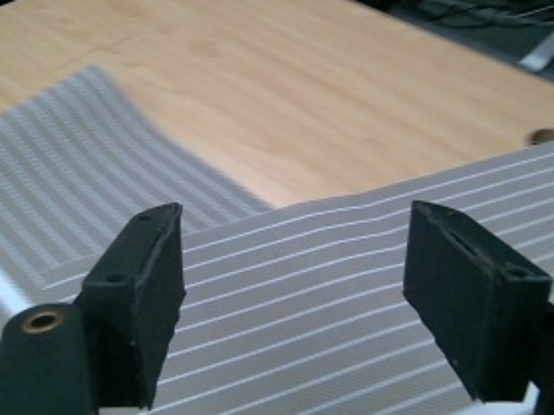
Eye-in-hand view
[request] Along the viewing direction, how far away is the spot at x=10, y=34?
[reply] The depth is 17.0 in.
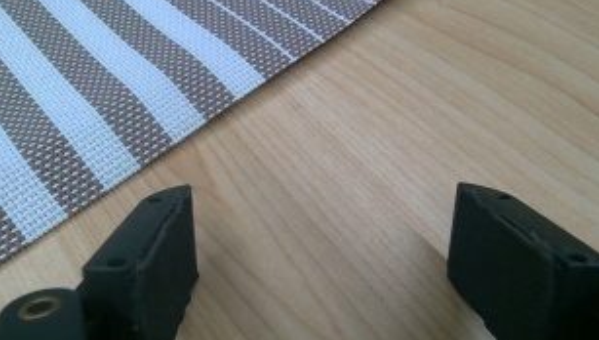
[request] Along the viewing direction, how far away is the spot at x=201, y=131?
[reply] The depth is 5.0 in.
